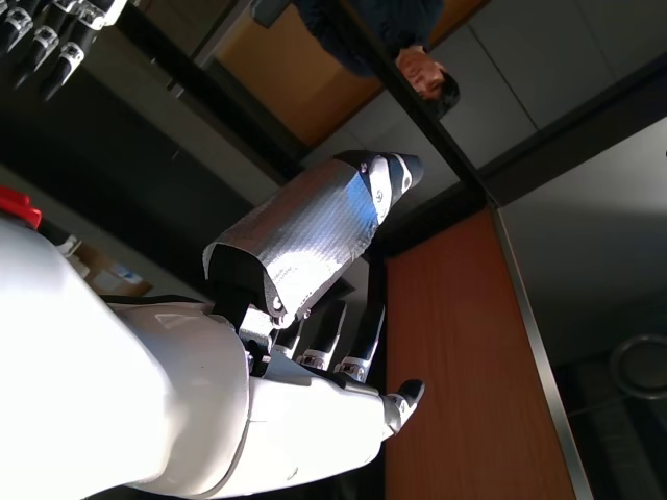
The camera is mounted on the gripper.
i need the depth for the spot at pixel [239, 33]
roughly 7.3 ft
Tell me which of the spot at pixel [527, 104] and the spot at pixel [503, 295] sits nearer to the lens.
the spot at pixel [503, 295]
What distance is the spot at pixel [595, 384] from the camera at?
roughly 9.4 ft
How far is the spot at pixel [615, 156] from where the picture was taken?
roughly 6.1 ft
